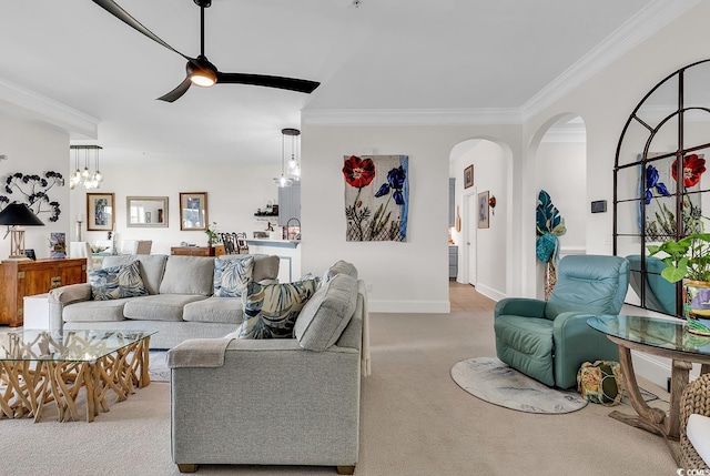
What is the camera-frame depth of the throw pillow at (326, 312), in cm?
162.6
